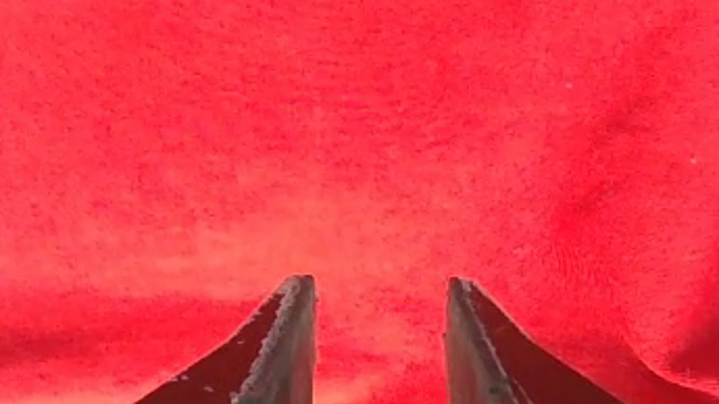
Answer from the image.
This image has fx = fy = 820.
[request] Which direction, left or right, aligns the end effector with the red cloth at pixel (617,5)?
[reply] Right
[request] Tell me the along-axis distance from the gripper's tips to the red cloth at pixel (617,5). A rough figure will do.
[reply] 6 cm
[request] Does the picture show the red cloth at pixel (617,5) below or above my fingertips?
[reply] Above
